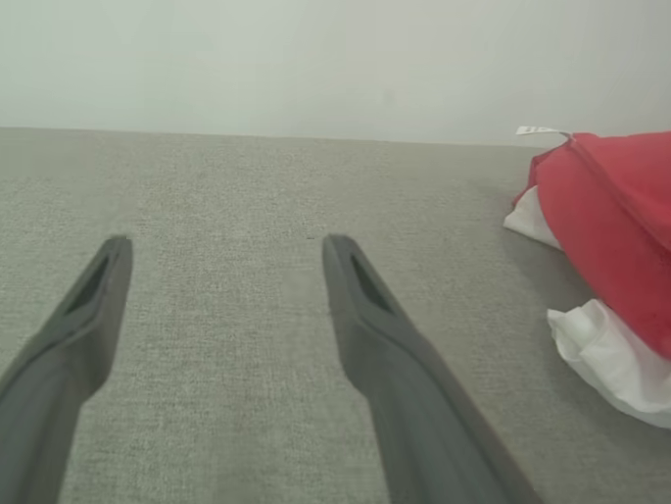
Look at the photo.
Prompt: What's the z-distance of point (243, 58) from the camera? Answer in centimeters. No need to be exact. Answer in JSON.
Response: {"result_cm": 53}

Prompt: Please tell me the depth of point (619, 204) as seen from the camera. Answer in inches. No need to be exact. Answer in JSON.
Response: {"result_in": 10}

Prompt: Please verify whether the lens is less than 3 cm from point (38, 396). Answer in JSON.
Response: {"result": false}

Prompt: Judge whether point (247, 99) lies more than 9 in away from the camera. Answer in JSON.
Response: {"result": true}

